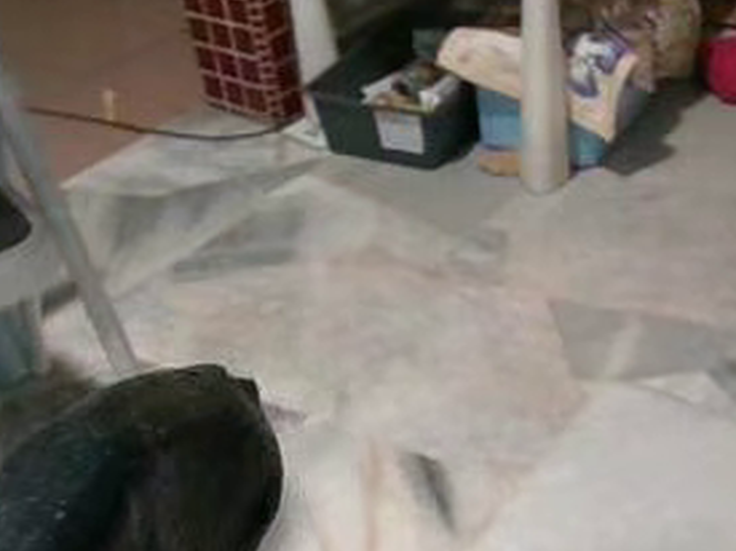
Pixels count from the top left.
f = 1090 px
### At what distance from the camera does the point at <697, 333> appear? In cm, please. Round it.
128 centimeters

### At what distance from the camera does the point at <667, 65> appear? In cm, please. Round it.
165 centimeters

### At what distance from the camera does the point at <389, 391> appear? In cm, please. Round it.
127 centimeters

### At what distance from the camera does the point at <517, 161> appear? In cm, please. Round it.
162 centimeters

